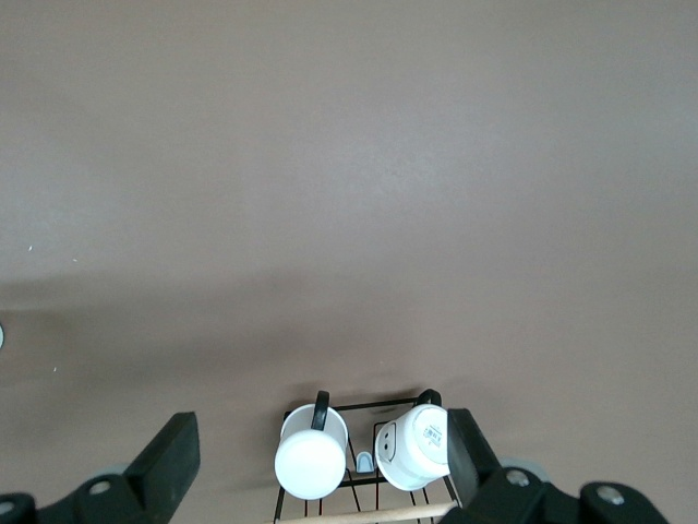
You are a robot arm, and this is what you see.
lateral offset of the cup at pixel <311, 453> from the gripper fingers? No need to be exact.
Approximately 4 centimeters to the left.

Distance from the jaw tips to the cup at pixel <311, 453> along the approach axis? No need to be exact.
33 centimeters or so.

